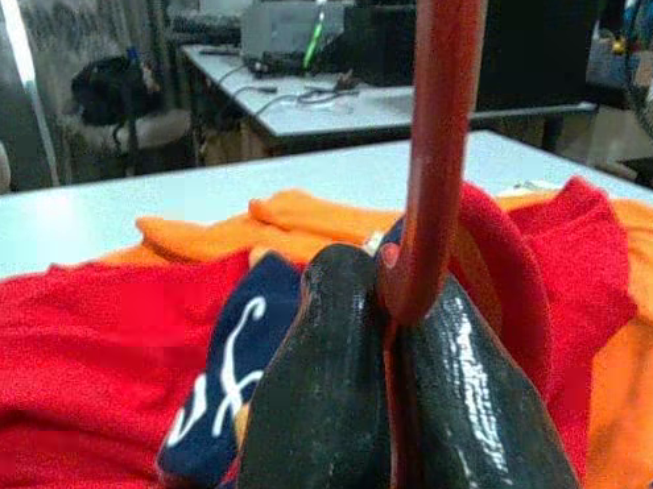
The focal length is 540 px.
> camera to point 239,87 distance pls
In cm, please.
around 124.0 cm
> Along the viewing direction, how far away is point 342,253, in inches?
around 3.4 in
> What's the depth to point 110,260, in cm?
around 46.1 cm
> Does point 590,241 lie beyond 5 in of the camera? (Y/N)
Y
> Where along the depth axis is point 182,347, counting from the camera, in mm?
around 285 mm
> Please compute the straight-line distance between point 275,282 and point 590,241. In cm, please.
around 18.3 cm
